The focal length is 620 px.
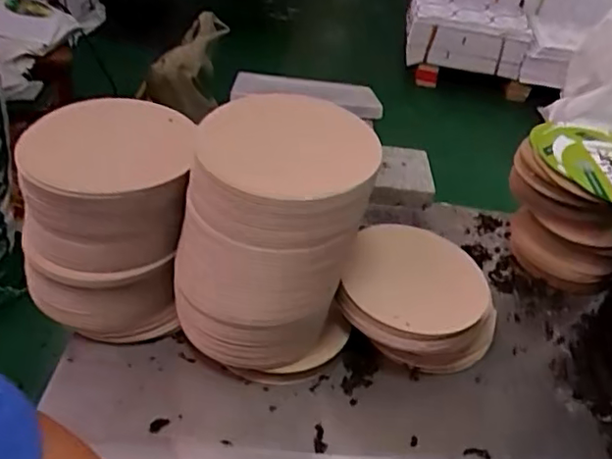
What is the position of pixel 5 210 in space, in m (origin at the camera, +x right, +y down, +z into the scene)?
(-0.659, -0.042, 1.395)

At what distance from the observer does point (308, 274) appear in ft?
1.723

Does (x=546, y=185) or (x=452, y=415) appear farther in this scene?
(x=546, y=185)

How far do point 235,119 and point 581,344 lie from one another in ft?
1.557

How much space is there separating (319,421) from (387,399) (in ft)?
0.258

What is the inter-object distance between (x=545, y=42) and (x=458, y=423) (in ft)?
6.510

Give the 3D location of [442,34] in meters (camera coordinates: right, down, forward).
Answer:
(0.522, -0.743, 2.324)

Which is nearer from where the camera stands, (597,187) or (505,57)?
(597,187)

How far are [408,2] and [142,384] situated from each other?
2070 millimetres

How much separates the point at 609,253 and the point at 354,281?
339mm

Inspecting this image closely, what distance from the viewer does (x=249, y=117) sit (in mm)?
572

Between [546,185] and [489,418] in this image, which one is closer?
[489,418]

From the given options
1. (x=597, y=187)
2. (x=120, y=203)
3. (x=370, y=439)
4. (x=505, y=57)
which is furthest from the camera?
(x=505, y=57)

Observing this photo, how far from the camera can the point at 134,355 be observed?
631 millimetres

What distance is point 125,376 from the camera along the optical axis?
62.2 centimetres

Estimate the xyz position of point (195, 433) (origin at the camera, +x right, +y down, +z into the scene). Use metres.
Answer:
(-0.102, 0.189, 0.578)

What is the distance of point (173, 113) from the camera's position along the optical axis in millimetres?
605

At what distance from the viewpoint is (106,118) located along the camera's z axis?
58.3 cm

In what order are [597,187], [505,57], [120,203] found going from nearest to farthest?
[120,203]
[597,187]
[505,57]

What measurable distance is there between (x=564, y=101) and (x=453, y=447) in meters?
1.962

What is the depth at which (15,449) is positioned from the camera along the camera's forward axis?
0.316 metres

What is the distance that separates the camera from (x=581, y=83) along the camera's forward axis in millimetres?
2296

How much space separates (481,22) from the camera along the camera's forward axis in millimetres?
2288
